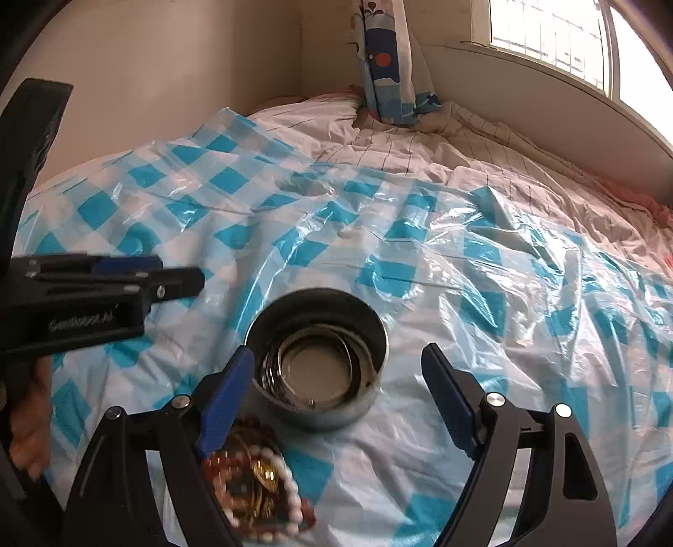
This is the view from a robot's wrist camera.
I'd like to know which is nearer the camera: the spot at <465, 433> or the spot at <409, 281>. spot at <465, 433>
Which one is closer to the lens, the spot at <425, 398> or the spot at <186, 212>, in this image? spot at <425, 398>
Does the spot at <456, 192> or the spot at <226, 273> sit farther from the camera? spot at <456, 192>
